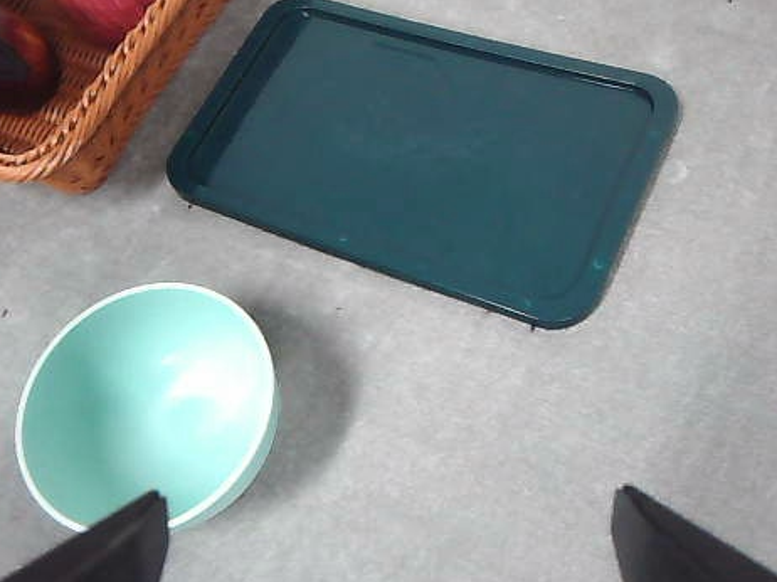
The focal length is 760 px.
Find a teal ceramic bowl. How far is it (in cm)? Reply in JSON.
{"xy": [148, 406], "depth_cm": 39.8}
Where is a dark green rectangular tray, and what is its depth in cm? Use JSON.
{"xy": [428, 148], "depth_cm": 43.7}
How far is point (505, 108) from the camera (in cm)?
44.0
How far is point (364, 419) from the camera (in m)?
0.379
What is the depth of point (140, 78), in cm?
45.8
